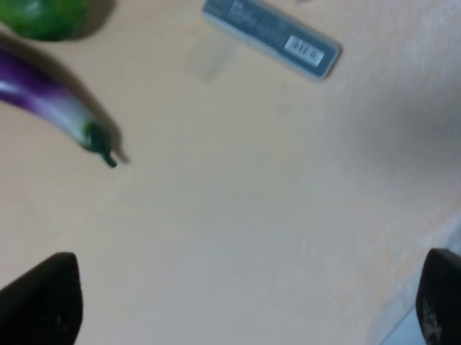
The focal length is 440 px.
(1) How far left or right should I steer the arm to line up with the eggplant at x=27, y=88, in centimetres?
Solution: left 17.6
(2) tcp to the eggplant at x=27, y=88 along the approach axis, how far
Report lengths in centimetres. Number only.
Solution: 27.0
